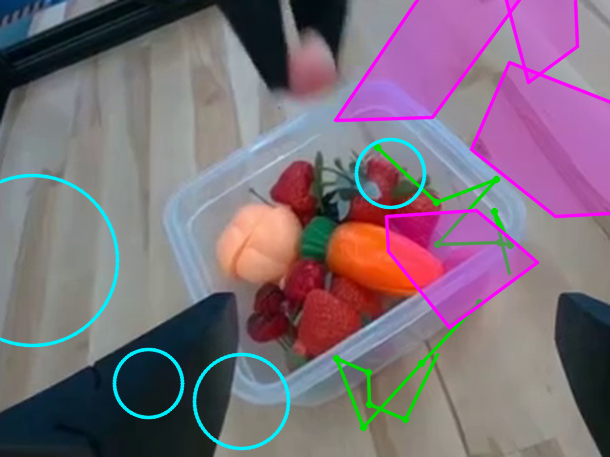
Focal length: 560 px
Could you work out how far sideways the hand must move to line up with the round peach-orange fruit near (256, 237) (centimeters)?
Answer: To be in line with the round peach-orange fruit near (256, 237), the fingertips should slide 7.5 centimeters to the left.
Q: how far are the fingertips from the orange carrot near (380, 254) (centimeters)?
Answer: Measured from the fingertips, the orange carrot near (380, 254) is 21.0 centimeters away.
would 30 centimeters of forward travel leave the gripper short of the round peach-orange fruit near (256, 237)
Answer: no
